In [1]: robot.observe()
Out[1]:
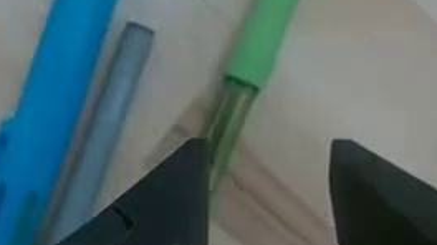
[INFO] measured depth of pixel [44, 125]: 4.8 inches.
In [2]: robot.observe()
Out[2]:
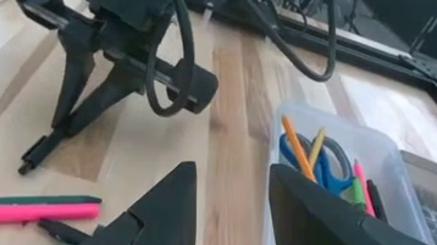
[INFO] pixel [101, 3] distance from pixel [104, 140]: 4.5 inches.
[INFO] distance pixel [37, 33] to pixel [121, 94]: 6.4 inches.
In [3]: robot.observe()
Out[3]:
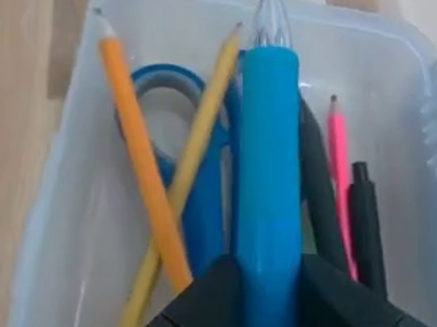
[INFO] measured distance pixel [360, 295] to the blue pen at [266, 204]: 1.1 inches.
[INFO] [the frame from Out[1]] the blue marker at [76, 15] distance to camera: 4.8 inches.
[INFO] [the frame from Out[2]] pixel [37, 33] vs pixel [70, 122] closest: Pixel [70, 122].
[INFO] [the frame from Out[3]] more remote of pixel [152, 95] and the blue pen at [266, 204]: Pixel [152, 95].
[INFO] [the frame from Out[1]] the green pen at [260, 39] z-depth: 5.6 inches.
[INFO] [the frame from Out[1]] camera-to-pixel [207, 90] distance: 5.6 inches.
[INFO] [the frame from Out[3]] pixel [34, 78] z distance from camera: 7.6 inches.
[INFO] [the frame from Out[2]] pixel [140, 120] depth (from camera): 14.6 inches.
